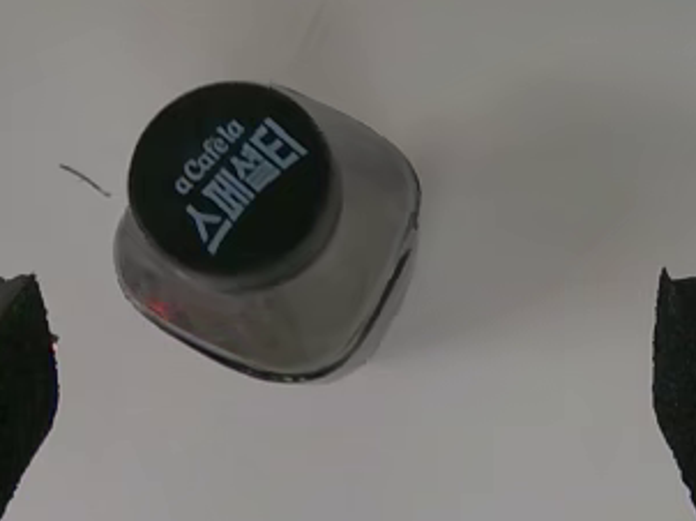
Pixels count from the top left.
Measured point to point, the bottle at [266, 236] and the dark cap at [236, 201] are 0.9 centimeters apart.
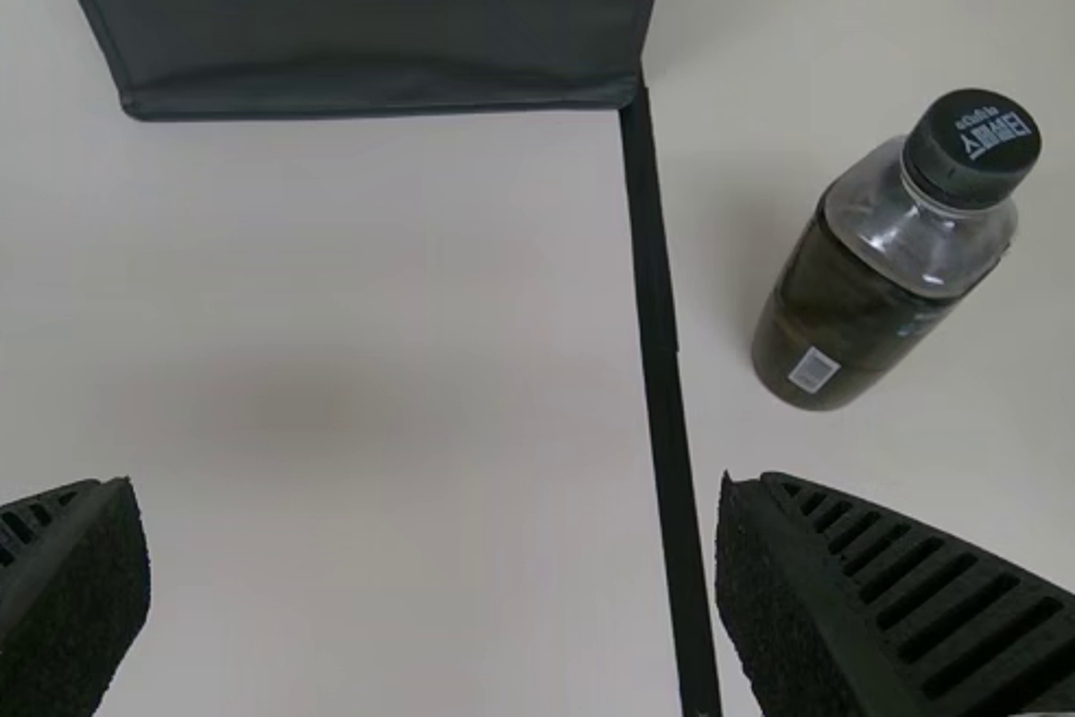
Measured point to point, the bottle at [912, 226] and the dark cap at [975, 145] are 3.4 centimeters apart.
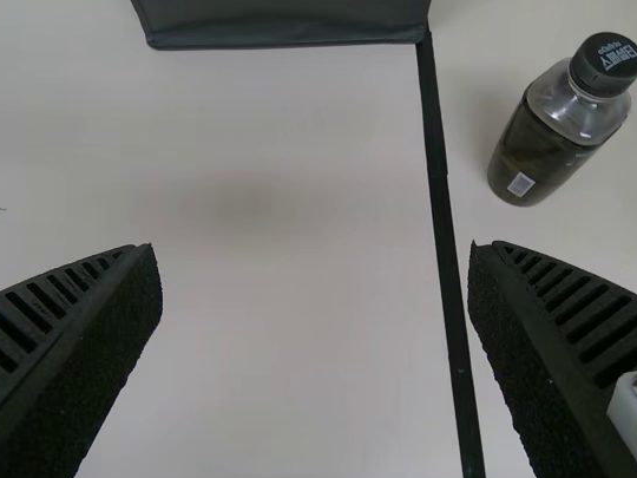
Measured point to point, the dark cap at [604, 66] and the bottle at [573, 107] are 3.3 centimeters apart.
